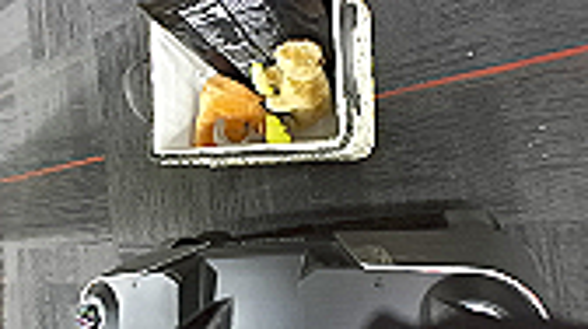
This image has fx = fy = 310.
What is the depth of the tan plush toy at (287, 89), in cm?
51.5
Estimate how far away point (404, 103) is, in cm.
56.0
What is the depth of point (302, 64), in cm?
44.8
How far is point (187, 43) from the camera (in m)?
0.527
